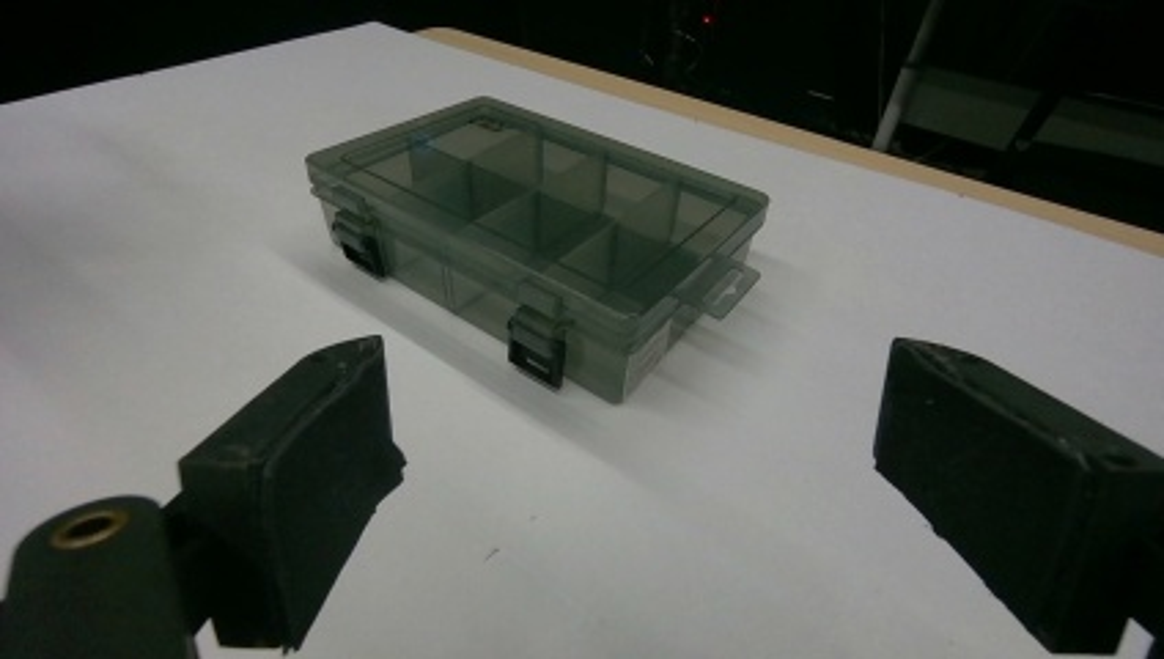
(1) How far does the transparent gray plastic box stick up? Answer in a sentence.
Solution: I'd say 51 mm.
